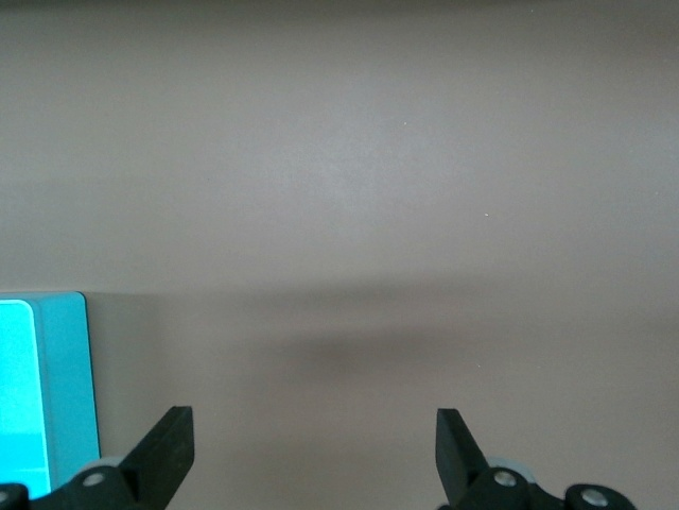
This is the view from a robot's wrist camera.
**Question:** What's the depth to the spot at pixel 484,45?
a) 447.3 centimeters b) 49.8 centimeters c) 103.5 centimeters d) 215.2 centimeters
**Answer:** b)

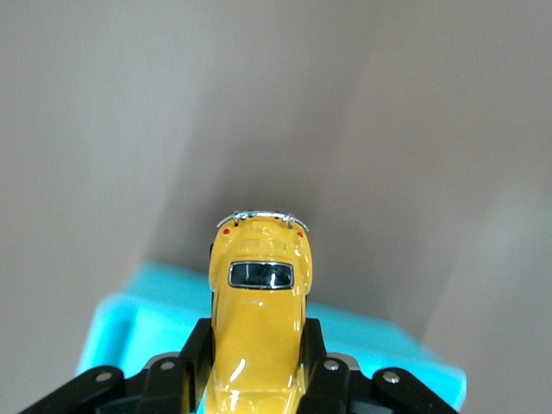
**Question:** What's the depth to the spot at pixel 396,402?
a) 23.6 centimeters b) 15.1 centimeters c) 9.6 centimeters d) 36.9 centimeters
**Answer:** c)

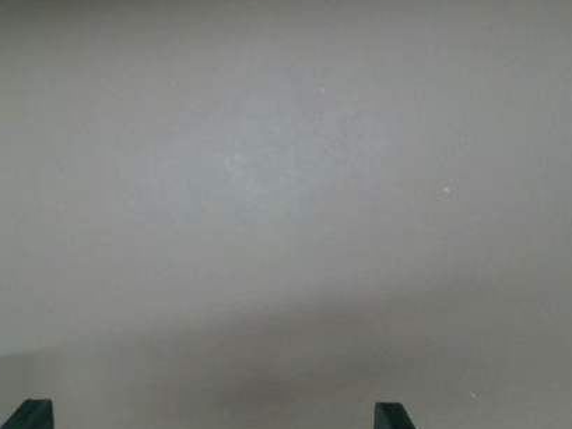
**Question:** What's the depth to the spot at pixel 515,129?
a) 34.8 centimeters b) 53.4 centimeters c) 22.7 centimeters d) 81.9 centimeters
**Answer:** b)

